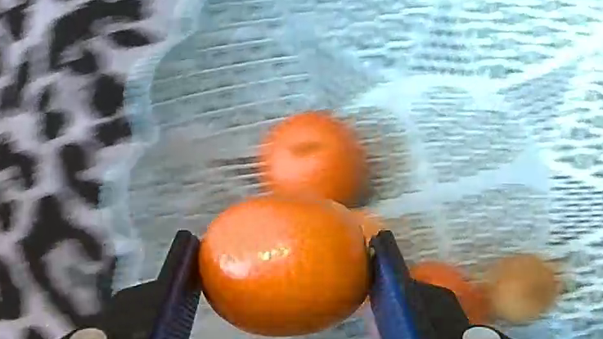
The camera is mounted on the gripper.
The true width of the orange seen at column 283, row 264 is 37 mm.
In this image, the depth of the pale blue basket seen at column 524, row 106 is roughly 195 mm.
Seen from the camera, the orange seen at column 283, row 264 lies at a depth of 100 mm.
